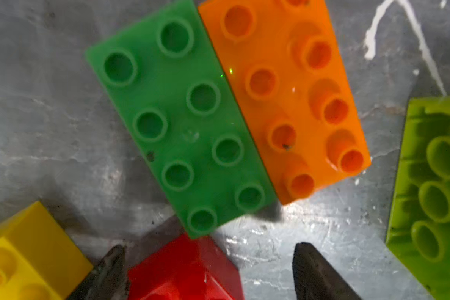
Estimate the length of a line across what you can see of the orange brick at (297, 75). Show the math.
Real size ≈ 3.0 cm
Edge pixels: (237, 101), (340, 58)
Size in the image = √((340 − 237)² + (101 − 58)²) = 112 px
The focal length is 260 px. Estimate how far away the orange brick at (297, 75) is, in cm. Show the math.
Distance = focal length × real size ÷ size in the image = 260 × 3.0 ÷ 112 = 7.0 cm
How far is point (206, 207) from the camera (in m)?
0.076
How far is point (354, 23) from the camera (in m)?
0.087
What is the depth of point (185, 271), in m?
0.086
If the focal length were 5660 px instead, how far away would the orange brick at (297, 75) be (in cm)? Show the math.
Distance = focal length × real size ÷ size in the image = 5660 × 3.0 ÷ 112 = 151.6 cm
